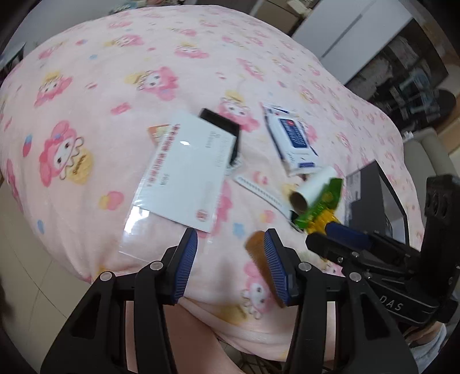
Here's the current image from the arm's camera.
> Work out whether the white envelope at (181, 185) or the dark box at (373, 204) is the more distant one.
dark box
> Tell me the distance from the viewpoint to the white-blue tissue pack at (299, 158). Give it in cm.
29.5
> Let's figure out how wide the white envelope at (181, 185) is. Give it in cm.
8.6
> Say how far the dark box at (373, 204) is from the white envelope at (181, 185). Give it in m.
0.366
